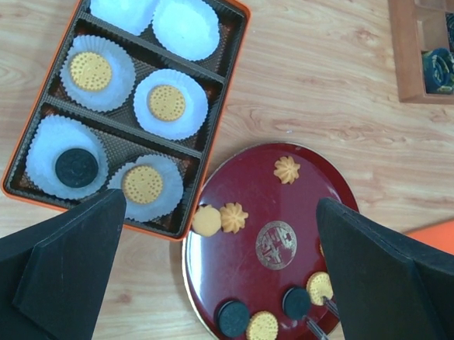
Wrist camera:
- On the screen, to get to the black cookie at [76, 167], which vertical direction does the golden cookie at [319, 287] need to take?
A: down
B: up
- B
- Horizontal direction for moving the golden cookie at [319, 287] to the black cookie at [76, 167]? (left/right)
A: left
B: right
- A
